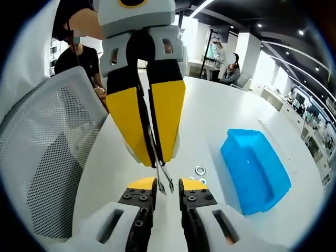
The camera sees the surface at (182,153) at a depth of 8.0 inches.
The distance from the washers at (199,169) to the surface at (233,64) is 87.9 inches.
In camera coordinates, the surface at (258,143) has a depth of 8.1 inches.
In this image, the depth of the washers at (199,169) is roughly 7.1 inches.
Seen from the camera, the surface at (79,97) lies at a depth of 7.2 inches.
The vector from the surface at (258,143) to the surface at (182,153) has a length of 7.7 inches.
